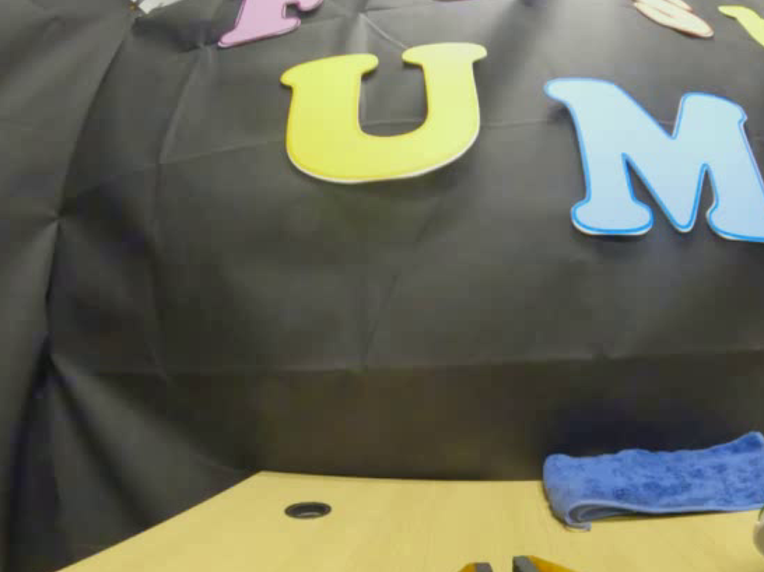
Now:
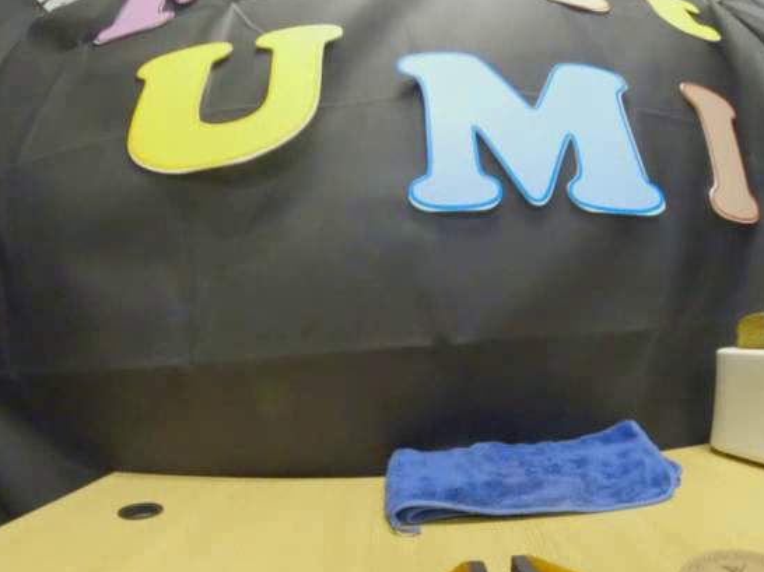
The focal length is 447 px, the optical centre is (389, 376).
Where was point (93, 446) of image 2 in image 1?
[236, 446]
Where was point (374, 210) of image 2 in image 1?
[536, 229]
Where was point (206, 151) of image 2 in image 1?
[375, 163]
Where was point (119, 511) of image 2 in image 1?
[285, 509]
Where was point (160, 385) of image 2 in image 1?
[325, 387]
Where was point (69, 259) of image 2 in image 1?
[228, 260]
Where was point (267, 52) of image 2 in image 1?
[416, 68]
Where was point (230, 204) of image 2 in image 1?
[400, 216]
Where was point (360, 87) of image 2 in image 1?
[511, 108]
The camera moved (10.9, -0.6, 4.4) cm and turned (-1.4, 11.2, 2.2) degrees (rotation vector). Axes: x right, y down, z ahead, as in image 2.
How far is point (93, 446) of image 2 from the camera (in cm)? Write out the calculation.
Match in image 1: (236, 446)
Lens distortion: too large to triangulate
Estimated depth ≈ 61.1 cm
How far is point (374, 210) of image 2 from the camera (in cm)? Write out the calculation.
Match in image 1: (536, 229)
Lens distortion: too large to triangulate
Estimated depth ≈ 56.5 cm
